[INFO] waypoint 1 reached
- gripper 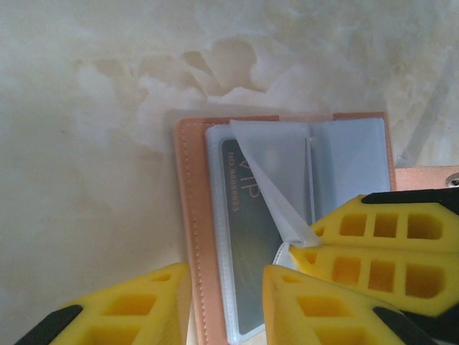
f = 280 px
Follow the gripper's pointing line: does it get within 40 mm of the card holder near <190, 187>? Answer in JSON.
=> {"value": true}
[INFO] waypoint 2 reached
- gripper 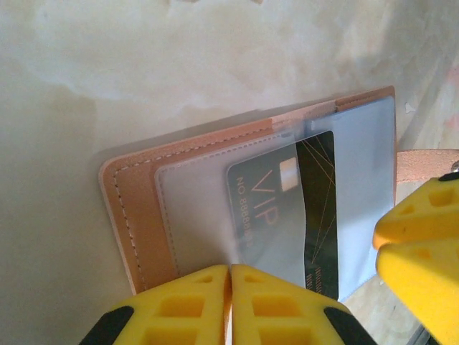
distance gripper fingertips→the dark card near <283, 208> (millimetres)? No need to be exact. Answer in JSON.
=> {"value_mm": 34}
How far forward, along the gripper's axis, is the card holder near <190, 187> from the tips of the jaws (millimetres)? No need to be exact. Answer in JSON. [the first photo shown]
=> {"value_mm": 37}
